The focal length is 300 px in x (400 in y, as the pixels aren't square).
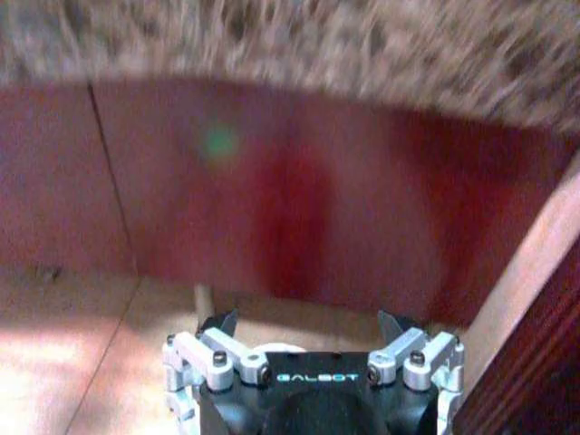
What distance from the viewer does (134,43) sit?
354 mm
